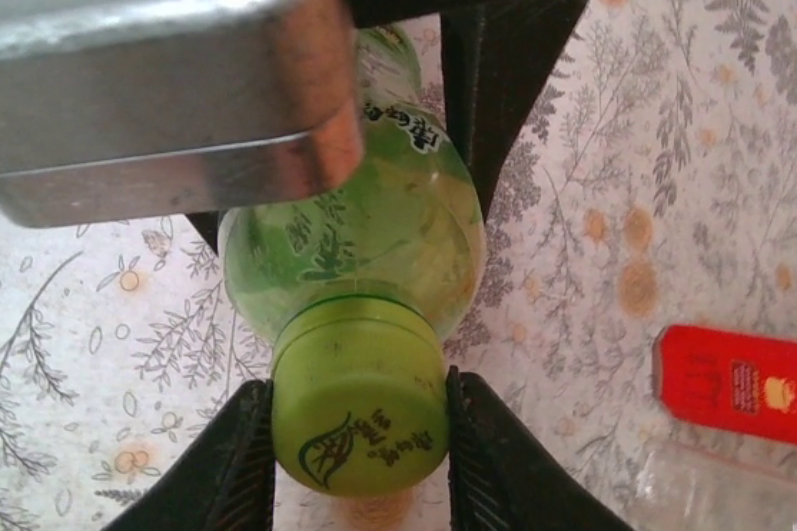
Using pixel coordinates with the origin at the top-left corner, does the red bottle at pixel (x=723, y=380) have a smaller x value than the yellow-green cap at pixel (x=361, y=422)? no
Which side of the red bottle at pixel (x=723, y=380) is the yellow-green cap at pixel (x=361, y=422) not on, right or left? right
